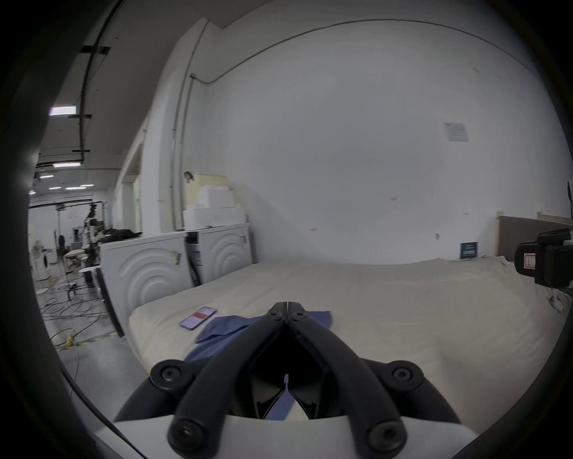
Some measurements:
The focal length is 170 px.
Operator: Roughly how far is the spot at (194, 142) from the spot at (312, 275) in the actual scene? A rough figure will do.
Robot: 2.2 metres.
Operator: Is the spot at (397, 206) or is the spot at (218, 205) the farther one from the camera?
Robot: The spot at (218, 205).
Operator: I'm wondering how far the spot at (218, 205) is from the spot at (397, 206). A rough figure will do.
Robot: 1.3 metres.
